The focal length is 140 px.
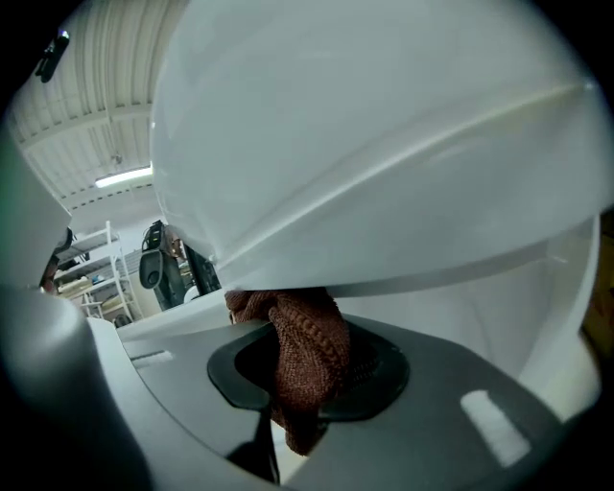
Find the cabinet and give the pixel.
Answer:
[469, 312]

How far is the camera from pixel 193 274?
22.84 inches

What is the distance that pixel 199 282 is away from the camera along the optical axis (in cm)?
58.7

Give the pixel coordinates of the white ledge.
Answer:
(385, 182)
